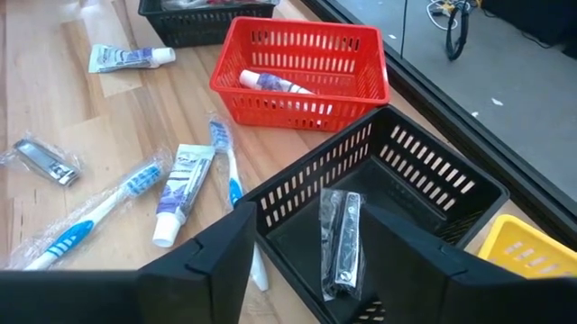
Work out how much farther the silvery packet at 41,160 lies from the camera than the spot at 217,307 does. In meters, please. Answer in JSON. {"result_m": 0.193}
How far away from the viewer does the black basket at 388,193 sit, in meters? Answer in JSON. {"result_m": 0.252}
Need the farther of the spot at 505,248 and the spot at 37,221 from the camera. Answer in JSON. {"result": "spot at 37,221"}
